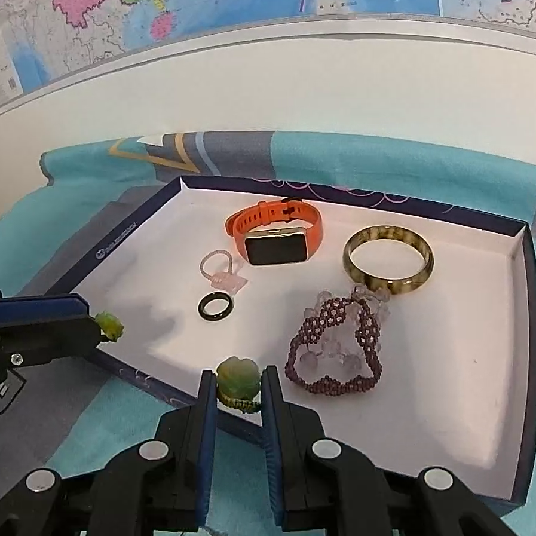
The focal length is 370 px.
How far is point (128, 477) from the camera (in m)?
0.069
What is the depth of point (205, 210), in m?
0.326
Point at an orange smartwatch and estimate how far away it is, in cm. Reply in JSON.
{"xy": [291, 243], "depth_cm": 23.9}
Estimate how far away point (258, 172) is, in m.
0.361
